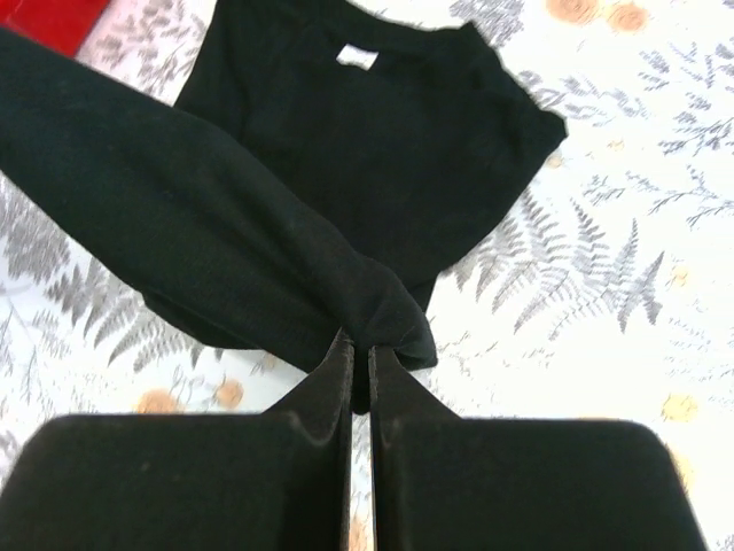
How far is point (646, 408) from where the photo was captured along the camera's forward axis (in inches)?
10.65

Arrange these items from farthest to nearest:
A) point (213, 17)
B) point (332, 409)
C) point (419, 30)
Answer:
1. point (213, 17)
2. point (419, 30)
3. point (332, 409)

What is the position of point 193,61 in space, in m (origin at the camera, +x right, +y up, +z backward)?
(-0.144, 0.180, -0.368)

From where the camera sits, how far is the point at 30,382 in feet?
1.085

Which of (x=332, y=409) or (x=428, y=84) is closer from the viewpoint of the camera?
(x=332, y=409)

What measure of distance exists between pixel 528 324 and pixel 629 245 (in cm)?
8.4

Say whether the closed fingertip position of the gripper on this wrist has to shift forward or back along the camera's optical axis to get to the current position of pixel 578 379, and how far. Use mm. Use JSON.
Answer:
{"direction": "forward", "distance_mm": 130}

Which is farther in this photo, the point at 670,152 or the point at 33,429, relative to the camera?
the point at 33,429

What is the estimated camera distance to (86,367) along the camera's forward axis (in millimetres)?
327

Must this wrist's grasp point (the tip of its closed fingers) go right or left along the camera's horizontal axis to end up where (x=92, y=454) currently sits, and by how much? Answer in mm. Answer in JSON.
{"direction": "left", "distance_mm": 19}

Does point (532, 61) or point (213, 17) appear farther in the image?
point (213, 17)

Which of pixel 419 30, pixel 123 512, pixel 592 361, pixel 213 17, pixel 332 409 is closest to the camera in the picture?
pixel 123 512

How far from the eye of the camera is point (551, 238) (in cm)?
29.9

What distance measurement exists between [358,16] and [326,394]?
347 millimetres

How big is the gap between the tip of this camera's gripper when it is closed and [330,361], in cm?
3.9

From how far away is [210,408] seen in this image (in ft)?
1.011

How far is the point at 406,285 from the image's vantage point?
0.980 feet

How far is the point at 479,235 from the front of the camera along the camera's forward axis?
11.74 inches

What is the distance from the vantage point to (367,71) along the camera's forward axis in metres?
0.339

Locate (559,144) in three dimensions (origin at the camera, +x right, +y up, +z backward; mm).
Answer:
(129, 92, -301)

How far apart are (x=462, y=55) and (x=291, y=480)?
13.75 inches

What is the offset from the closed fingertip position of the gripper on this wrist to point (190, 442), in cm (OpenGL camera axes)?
(-1.2, 0.7, 11.6)

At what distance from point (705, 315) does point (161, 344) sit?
1.188ft

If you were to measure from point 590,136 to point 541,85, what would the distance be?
51 mm

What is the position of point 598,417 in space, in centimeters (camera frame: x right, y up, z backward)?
(14.1, -8.4, -27.3)

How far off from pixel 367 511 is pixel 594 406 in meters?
0.260

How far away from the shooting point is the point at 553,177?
307mm
